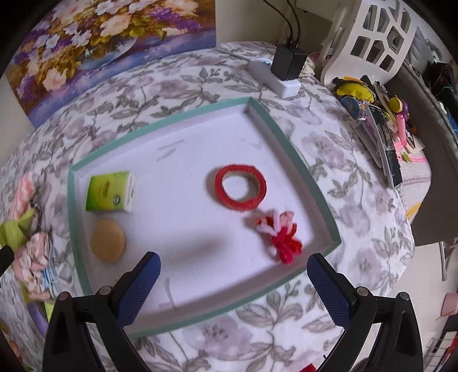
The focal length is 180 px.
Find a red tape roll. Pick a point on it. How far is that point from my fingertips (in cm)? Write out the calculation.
Where the fingertips would meet: at (233, 250), depth ≈ 12.9 cm
Red tape roll: at (240, 169), depth ≈ 19.3 cm
Ahead = object depth − fingertip depth = 19.3 − 12.9 = 6.4 cm
Right of the fingertips ≈ 0.9 cm
Down from the fingertips ≈ -7.2 cm
Straight-line distance = √(ahead² + right² + down²) = √(6.4² + 0.9² + (-7.2)²) = 9.7 cm
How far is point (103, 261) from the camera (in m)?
0.152
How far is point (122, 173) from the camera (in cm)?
17.2
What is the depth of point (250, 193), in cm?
20.1
